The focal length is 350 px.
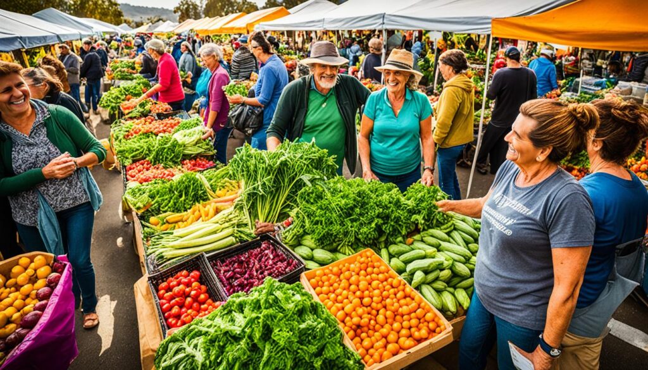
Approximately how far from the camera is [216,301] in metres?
2.42

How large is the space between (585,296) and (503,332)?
48cm

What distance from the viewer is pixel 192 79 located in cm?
1020

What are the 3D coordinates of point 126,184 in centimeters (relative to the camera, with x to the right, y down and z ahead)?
(-244, -1, 436)

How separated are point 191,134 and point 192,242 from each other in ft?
9.38

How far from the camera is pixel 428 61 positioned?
1303cm

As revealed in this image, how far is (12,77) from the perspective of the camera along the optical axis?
2.56 metres

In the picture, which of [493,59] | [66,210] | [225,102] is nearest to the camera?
[66,210]

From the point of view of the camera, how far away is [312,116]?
377 cm

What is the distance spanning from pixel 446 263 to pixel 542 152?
109 cm

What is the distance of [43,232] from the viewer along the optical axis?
2.90m

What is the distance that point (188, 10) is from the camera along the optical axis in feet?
254

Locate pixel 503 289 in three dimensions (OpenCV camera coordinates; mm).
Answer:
(983, 572, 1936)

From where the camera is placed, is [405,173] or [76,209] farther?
[405,173]

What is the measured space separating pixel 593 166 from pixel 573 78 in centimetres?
1065

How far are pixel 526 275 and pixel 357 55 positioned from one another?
14355mm

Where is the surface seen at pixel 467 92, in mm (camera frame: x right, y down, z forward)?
(1859, -1207, 4582)

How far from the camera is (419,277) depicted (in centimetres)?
245

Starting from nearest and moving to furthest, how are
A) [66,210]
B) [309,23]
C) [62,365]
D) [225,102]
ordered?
[62,365] < [66,210] < [225,102] < [309,23]

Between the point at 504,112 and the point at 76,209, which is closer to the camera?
the point at 76,209

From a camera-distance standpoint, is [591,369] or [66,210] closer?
[591,369]

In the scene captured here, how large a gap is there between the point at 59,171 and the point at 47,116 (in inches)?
18.7

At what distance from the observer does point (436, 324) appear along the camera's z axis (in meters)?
2.11
